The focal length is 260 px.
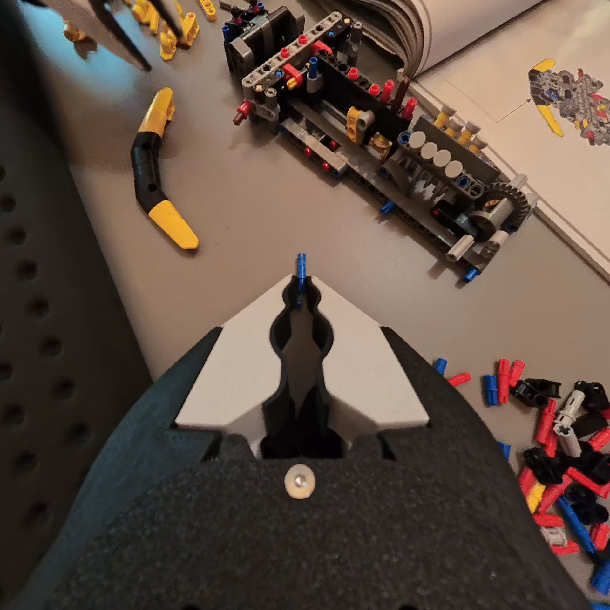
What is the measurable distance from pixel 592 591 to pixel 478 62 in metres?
0.326

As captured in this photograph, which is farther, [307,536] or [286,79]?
[286,79]

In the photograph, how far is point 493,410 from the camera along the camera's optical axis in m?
0.140

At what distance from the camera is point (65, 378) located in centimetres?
12.0

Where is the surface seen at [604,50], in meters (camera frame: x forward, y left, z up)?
(0.198, -0.232, 0.198)

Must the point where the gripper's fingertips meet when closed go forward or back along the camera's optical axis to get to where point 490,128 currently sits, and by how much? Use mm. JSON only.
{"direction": "forward", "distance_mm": 27}

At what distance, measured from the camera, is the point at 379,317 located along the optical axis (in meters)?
0.151

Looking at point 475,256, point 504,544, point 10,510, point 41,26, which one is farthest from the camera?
point 41,26

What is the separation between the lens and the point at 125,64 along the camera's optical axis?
7.57 inches

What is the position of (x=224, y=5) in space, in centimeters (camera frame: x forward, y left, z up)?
(20.6, 6.5, 24.1)

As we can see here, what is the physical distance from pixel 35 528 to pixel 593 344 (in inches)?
11.43

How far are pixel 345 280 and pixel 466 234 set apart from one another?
0.074 meters

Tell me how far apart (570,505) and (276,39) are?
0.331 m

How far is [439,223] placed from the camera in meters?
0.156

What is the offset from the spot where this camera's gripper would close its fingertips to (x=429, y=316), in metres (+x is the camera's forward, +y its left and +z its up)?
(-0.001, -0.074, -0.022)

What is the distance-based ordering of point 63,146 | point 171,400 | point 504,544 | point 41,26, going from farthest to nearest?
point 41,26, point 63,146, point 171,400, point 504,544

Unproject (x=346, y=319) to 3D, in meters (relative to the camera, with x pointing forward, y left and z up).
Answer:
(0.100, -0.016, -0.006)

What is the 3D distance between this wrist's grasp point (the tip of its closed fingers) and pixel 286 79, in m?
0.132

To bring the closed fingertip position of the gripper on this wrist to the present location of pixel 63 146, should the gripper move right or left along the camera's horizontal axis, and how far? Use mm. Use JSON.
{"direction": "left", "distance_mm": 163}

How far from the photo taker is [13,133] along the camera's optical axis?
152 millimetres

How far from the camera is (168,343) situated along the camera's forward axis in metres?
0.145

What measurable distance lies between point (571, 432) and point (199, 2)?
15.18 inches

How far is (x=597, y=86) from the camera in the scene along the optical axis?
0.624 ft

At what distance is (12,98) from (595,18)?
16.98 inches

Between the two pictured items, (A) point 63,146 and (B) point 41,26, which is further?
(B) point 41,26

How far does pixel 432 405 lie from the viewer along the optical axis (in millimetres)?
68
